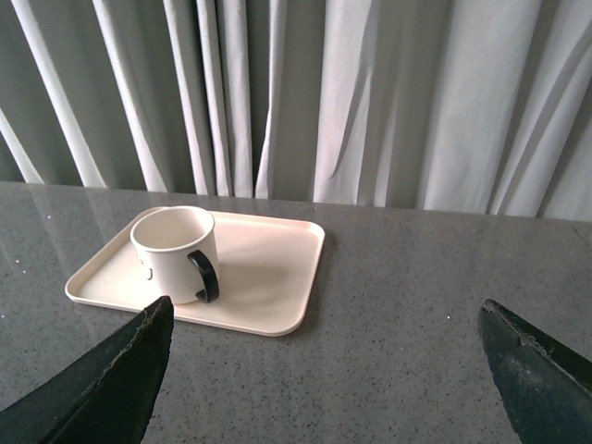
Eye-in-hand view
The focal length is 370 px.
The mug @ (188, 272) lies ahead of the gripper tips, along the gripper axis, by 24.6 centimetres.
The lateral offset of the mug @ (188, 272) from the gripper fingertips is 12.7 centimetres left.
